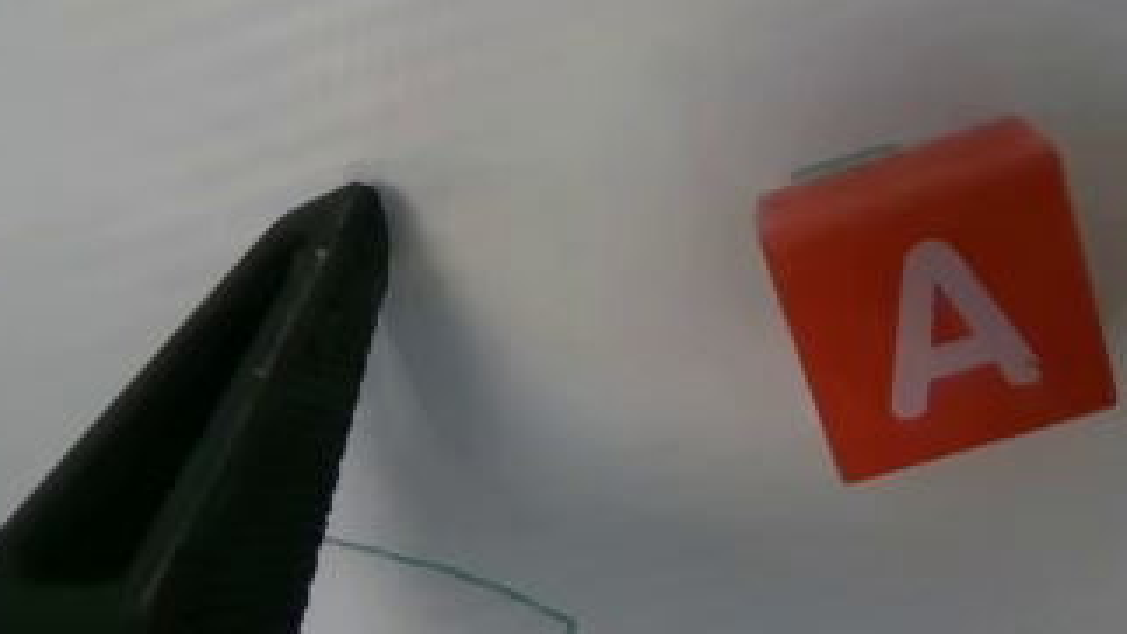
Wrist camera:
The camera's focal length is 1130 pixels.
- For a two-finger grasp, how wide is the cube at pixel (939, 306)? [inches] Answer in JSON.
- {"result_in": 1.1}
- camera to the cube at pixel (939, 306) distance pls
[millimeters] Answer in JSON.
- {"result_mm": 109}
